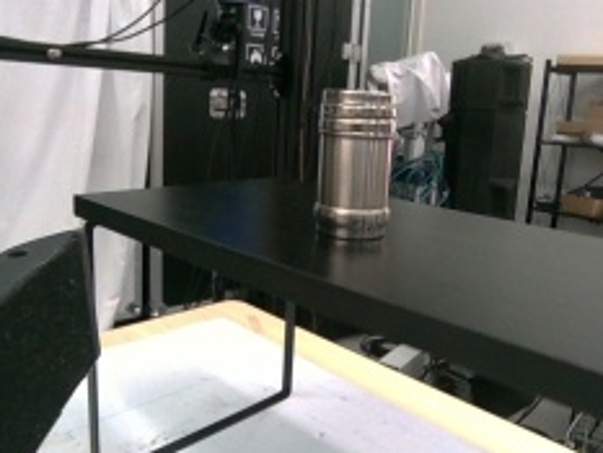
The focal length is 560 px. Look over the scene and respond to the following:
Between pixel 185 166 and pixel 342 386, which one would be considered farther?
pixel 185 166

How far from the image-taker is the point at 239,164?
7.396 ft

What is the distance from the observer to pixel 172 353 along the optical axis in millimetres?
641

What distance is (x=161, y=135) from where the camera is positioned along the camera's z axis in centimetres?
201.6

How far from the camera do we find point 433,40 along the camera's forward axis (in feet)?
11.461

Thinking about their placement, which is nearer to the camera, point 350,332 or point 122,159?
point 122,159

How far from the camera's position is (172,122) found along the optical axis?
80.11 inches

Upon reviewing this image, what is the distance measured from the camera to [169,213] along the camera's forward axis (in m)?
0.346

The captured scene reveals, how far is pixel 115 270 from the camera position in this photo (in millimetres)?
1912

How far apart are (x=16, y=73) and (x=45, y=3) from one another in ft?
0.872

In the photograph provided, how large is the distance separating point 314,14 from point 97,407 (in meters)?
1.254

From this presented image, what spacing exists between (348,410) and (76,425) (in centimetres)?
24.5

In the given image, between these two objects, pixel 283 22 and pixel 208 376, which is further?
pixel 283 22

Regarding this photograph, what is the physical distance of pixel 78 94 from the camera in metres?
1.790

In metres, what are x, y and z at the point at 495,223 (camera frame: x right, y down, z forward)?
(0.128, -0.002, 0.368)

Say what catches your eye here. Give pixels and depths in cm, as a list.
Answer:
- cup [355,164]: 29.6 cm

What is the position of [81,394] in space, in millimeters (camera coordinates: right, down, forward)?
(-212, 162, 548)

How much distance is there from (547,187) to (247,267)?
328.5 centimetres
